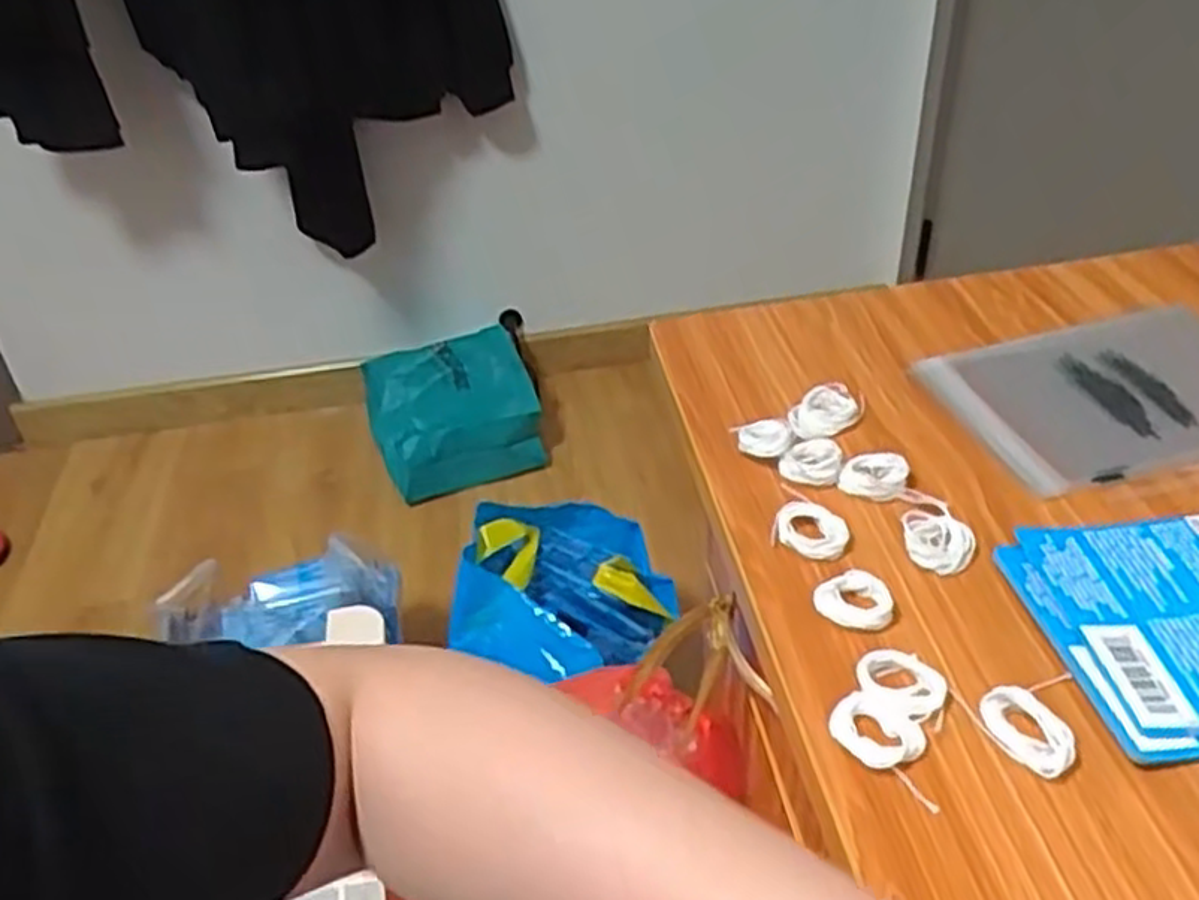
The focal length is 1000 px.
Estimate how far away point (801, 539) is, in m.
0.47
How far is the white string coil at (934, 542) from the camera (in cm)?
46.0
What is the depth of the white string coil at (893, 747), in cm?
37.7
